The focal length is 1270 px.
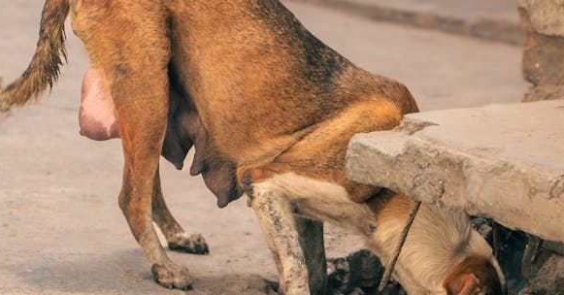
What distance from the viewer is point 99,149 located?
6.01 metres

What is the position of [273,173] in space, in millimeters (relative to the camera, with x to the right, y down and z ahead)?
(-30, 88, 4352)

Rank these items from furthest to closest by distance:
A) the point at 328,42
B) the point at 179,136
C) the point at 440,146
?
the point at 328,42 → the point at 179,136 → the point at 440,146

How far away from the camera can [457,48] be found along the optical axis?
884 centimetres

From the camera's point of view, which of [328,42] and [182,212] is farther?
[328,42]

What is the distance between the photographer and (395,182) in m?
4.00

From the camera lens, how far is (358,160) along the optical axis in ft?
13.4

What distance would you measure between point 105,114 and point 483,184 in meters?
1.46

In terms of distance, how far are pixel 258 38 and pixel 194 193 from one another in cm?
140

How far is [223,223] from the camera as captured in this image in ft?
17.4

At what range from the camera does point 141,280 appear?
451 centimetres

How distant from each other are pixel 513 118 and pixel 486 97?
3.00 m

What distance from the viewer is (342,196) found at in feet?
14.0

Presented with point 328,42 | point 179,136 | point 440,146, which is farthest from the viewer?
point 328,42

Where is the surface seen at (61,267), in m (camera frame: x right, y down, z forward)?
(-0.78, 0.42, 4.50)

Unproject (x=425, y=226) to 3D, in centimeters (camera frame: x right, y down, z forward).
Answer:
(47, 26, 416)

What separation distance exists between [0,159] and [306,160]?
6.37 feet

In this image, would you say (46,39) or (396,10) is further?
(396,10)

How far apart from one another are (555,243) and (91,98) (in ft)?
6.19

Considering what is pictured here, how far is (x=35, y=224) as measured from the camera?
495 centimetres

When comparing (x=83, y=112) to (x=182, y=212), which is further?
(x=182, y=212)

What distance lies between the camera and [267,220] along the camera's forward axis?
4.35 meters

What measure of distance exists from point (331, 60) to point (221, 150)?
20.0 inches
